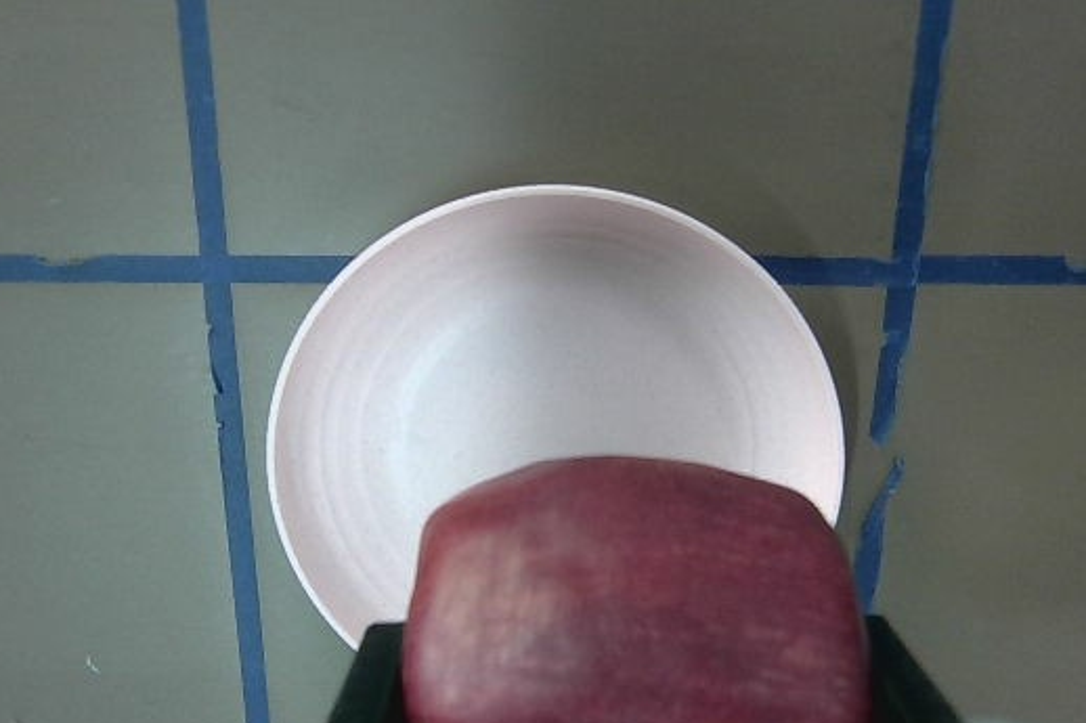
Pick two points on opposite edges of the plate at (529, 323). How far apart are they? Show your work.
Actual size ≈ 18.5 cm
Edges: (266, 458), (802, 319)
Size in the image = √((802 − 266)² + (458 − 319)²) = 554 px
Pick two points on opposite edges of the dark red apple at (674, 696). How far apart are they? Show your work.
Actual size ≈ 6.1 cm
Edges: (405, 696), (869, 696)
Size in the image = 869 − 405 = 464 px
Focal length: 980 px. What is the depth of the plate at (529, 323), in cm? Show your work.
Distance from the camera = focal length × actual size / size in the image = 980 × 18.5 / 554 = 32.7 cm
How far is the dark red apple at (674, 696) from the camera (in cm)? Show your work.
Distance from the camera = focal length × actual size / size in the image = 980 × 6.1 / 464 = 12.9 cm
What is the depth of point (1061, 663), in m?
0.38
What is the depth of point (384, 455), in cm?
35.8
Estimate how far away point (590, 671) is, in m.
0.12
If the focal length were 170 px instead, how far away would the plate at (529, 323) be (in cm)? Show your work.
Distance from the camera = focal length × actual size / size in the image = 170 × 18.5 / 554 = 5.7 cm
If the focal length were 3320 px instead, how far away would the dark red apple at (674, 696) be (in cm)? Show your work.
Distance from the camera = focal length × actual size / size in the image = 3320 × 6.1 / 464 = 43.6 cm
